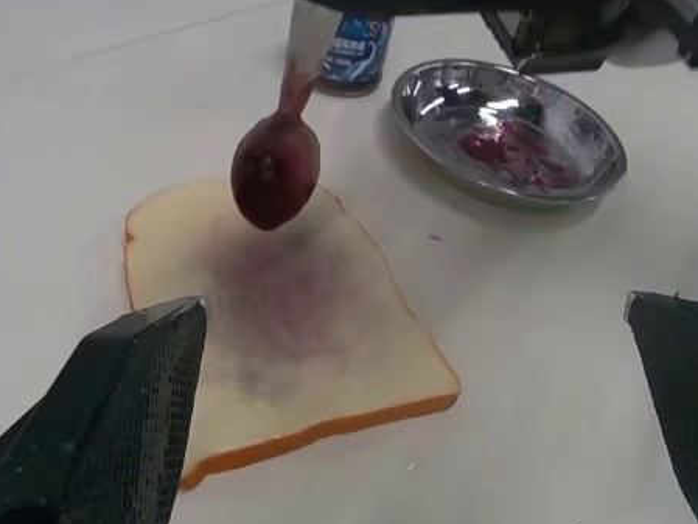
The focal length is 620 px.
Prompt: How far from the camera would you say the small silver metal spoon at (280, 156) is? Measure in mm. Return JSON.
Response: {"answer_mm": 214}

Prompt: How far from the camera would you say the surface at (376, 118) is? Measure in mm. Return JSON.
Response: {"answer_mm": 364}

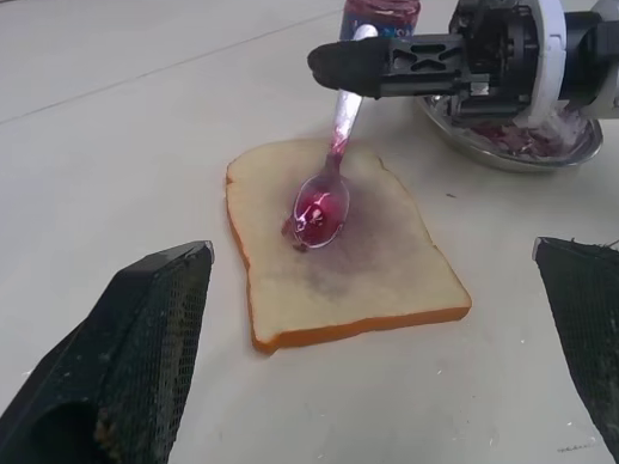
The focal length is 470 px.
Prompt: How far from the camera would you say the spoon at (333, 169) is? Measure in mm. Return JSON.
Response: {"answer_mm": 251}

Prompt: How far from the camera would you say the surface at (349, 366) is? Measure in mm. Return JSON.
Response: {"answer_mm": 206}

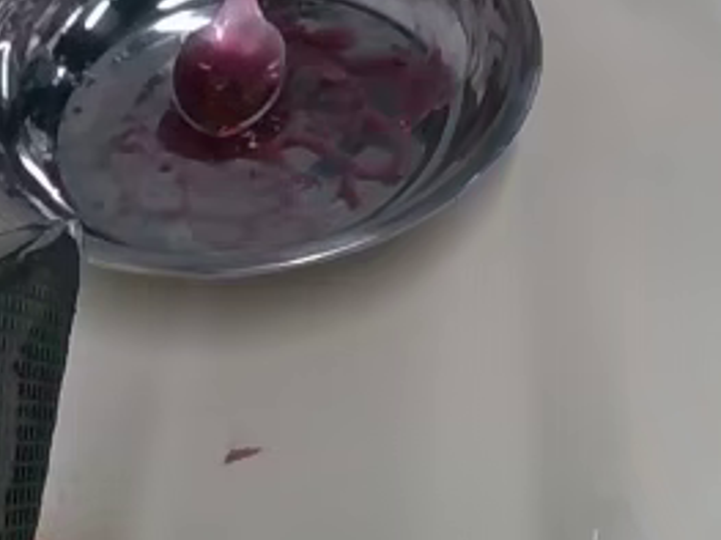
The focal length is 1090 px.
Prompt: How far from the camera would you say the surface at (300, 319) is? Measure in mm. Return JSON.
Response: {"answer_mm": 226}

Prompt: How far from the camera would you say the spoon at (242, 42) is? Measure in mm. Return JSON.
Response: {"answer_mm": 262}

